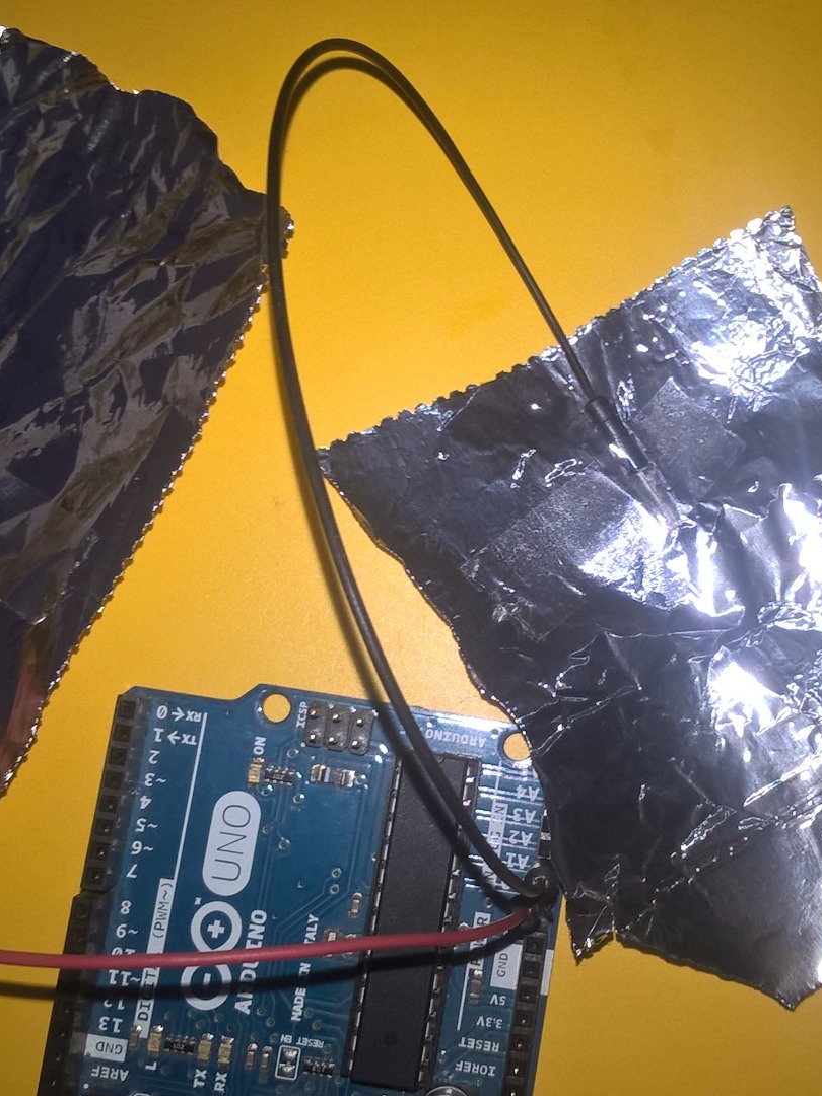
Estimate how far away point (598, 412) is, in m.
0.147
